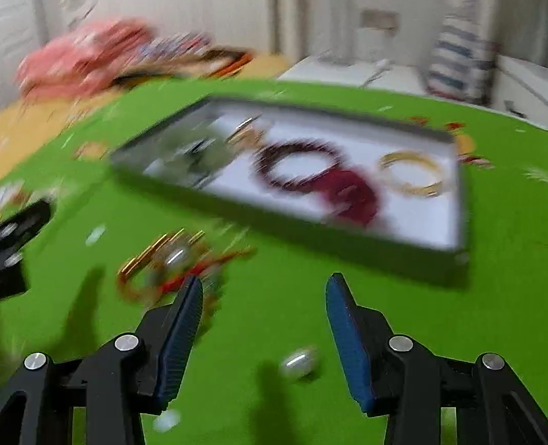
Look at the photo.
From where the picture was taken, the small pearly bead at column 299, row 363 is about 14.2 cm away.
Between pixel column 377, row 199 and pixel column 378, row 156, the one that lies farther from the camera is pixel column 378, row 156.
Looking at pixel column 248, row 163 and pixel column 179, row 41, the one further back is pixel column 179, row 41.
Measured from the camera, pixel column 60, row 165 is 32.5 cm away.
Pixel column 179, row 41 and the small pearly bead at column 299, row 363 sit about 129.1 cm from each other.
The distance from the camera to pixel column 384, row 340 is 8.1 cm.
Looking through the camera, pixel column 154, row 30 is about 139.8 cm away.
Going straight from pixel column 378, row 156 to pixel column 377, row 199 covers 11.0 cm.
